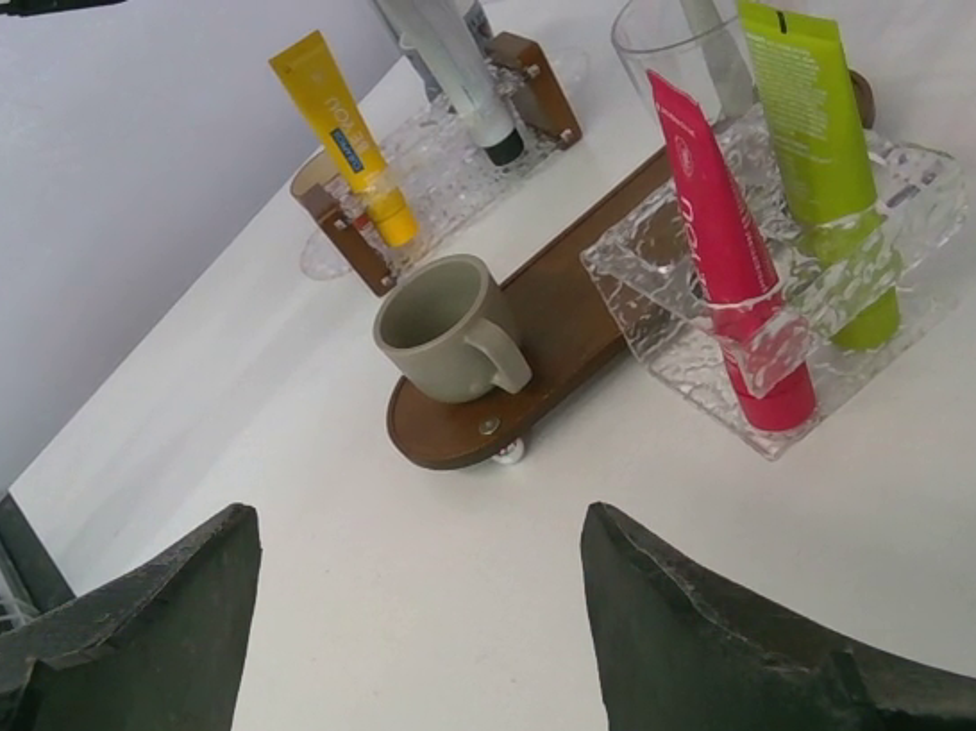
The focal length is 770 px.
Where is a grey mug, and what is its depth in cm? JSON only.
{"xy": [431, 299], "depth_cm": 40.6}
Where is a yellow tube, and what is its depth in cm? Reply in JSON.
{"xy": [304, 67], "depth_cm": 50.7}
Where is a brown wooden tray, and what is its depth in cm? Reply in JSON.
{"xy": [447, 436], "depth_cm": 39.6}
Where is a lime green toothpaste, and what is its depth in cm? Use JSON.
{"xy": [805, 88], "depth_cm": 24.1}
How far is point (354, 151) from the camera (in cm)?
52.9
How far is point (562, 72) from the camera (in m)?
0.636
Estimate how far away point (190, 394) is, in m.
0.649
